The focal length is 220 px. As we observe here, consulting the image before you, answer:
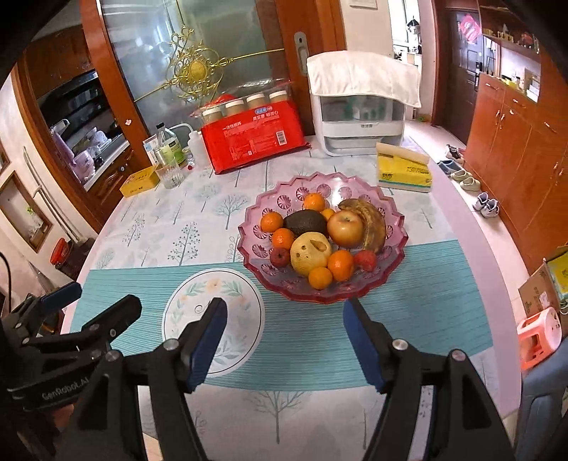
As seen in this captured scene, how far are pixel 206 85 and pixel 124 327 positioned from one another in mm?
772

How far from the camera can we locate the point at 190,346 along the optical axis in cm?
7.4

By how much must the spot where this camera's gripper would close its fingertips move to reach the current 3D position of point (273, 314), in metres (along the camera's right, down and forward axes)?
(-0.019, 0.075, 0.205)

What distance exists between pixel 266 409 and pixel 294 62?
2.785 ft

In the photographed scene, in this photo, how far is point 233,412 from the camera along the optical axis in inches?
9.48

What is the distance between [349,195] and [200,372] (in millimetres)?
406

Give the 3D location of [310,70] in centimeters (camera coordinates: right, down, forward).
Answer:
(6.0, -40.2, 37.9)

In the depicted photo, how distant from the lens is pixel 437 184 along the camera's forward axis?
0.45 meters

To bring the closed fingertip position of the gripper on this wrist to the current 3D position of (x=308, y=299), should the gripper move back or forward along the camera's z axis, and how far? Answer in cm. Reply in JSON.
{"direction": "forward", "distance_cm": 14.1}

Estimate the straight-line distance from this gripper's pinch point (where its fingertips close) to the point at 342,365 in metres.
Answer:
0.21

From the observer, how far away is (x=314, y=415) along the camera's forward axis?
0.23 meters

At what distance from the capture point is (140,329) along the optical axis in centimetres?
34.4

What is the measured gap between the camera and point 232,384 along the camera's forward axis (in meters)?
0.27

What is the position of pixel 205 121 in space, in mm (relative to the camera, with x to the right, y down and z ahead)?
(-227, -351, 521)

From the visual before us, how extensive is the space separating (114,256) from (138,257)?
0.12 meters

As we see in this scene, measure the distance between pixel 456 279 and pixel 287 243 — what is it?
1.048ft

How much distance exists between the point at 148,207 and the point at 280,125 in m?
0.49

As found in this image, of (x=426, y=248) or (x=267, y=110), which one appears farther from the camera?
(x=267, y=110)

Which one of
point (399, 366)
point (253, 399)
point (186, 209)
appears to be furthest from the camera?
point (186, 209)

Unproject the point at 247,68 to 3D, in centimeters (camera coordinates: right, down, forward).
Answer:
(-12.4, -58.5, 53.8)

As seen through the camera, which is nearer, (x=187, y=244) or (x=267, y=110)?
(x=187, y=244)

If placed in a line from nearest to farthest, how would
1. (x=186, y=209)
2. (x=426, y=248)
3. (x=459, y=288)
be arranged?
(x=459, y=288) < (x=426, y=248) < (x=186, y=209)

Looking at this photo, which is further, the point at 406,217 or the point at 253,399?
the point at 406,217

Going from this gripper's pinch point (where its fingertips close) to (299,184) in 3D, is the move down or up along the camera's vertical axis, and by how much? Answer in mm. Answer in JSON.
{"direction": "up", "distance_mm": 158}

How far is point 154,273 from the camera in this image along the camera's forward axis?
42.6 cm

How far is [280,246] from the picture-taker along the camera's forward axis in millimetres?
357

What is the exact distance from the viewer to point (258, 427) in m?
0.22
